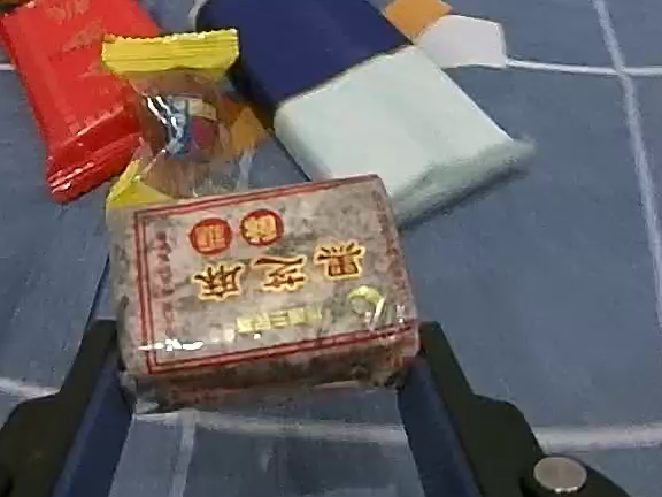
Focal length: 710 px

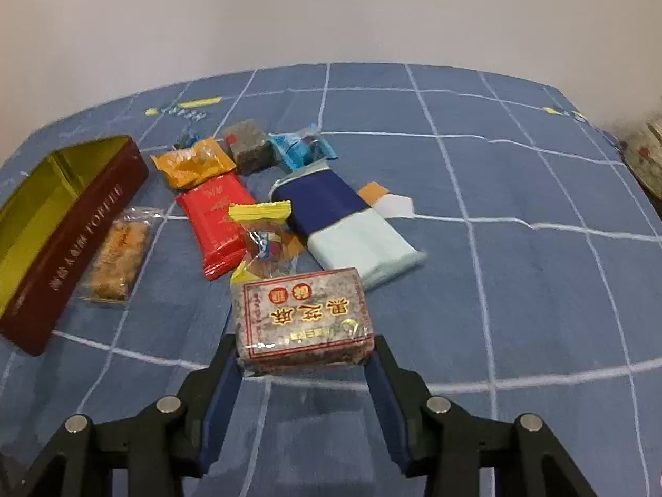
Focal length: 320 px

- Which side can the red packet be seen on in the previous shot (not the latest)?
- left
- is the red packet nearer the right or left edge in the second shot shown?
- left
